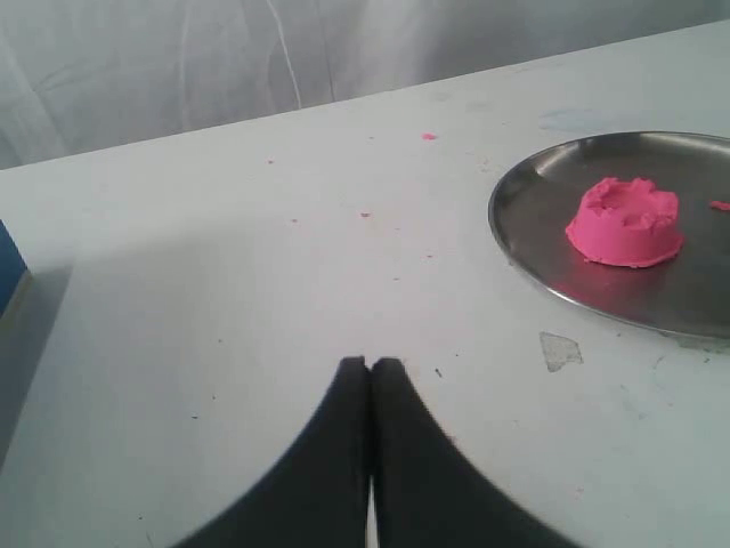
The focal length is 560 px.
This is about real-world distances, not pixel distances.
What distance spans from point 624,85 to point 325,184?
0.371 metres

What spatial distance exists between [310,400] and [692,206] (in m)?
0.317

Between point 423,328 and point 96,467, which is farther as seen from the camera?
point 423,328

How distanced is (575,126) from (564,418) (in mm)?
370

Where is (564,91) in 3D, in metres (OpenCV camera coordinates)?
(0.233, -0.181, 0.655)

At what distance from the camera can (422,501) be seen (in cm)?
6.8

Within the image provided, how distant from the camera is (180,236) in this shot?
49.7 cm

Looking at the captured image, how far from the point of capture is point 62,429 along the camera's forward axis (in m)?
0.329

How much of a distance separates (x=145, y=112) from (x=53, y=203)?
0.757 feet

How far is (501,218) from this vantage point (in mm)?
436

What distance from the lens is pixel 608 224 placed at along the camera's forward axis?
0.370 m

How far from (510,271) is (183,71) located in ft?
1.826

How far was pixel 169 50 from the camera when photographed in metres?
0.735

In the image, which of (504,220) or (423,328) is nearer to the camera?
(423,328)

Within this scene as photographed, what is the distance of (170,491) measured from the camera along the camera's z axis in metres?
0.285

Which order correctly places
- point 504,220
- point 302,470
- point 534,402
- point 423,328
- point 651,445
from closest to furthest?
point 302,470 < point 651,445 < point 534,402 < point 423,328 < point 504,220

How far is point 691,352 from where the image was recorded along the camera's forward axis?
0.311m

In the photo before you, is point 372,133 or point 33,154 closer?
point 372,133

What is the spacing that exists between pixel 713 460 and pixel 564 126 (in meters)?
0.388

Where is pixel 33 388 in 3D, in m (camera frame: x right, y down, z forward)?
(-0.210, 0.089, 0.362)

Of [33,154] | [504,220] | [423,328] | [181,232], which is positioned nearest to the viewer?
[423,328]

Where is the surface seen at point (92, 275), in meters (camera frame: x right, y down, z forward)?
(-0.221, 0.022, 0.463)

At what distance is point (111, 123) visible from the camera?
0.774 meters
